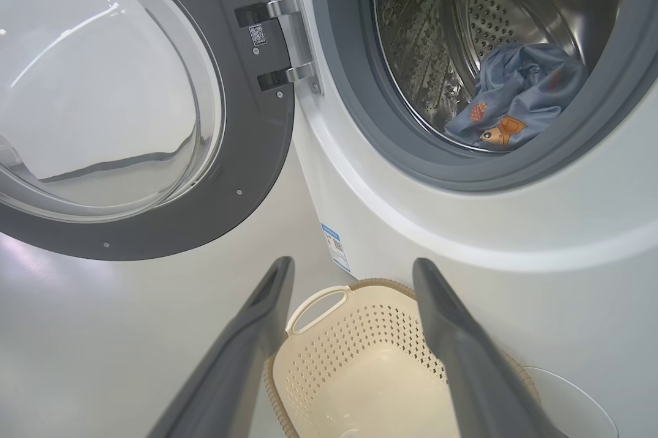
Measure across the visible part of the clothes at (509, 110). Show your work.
Actual span ~ 13.3 cm
Edge pixels: (487, 149), (550, 43)
Span in pixels = sqrt((550 - 487)**2 + (149 - 43)**2) = 123 px
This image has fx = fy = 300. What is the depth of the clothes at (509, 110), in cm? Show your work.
Distance from the camera = focal length * actual span / span in pixels = 300 * 13.3 / 123 = 32.4 cm
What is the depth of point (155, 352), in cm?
61.7
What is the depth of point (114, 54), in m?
0.33
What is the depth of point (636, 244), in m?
0.20
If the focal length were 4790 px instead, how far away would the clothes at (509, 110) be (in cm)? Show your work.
Distance from the camera = focal length * actual span / span in pixels = 4790 * 13.3 / 123 = 517.9 cm
